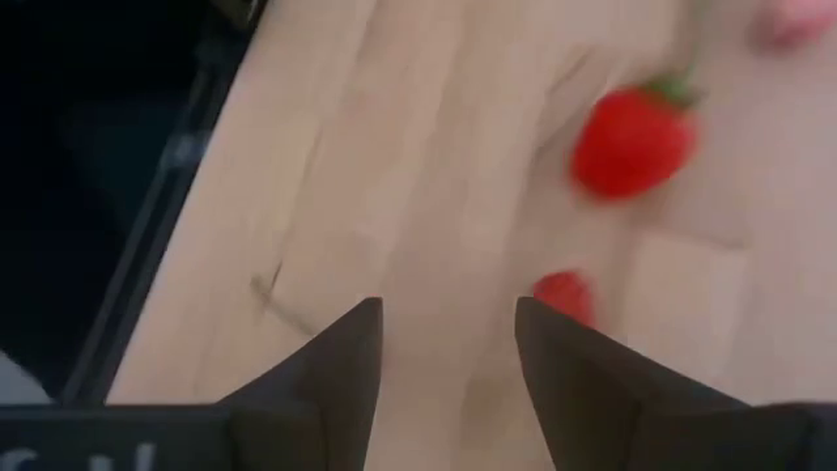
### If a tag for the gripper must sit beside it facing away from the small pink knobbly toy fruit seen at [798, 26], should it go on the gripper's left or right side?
left

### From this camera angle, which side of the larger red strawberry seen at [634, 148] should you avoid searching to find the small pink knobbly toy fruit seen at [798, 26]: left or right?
left

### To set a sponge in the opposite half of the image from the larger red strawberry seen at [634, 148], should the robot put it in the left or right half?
left

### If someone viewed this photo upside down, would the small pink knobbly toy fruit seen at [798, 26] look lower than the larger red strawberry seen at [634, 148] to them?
yes

